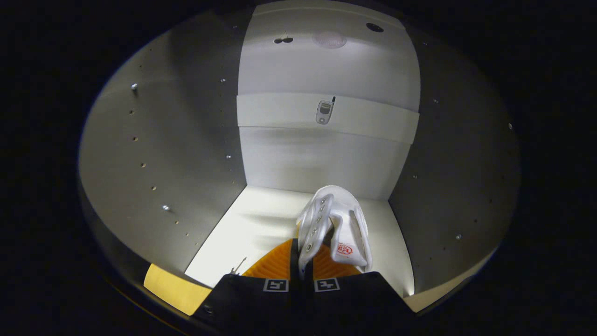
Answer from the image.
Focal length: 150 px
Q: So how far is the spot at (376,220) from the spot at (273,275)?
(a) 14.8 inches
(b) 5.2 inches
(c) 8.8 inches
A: (c)
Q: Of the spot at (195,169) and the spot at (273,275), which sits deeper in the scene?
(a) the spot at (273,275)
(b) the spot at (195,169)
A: (b)
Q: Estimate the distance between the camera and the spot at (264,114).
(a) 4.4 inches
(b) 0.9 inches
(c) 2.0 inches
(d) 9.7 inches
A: (d)
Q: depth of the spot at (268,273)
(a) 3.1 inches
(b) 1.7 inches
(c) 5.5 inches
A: (a)
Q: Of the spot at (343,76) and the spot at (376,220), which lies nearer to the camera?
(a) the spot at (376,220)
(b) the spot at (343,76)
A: (b)
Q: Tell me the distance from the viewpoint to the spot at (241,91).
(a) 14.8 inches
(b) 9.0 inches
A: (b)
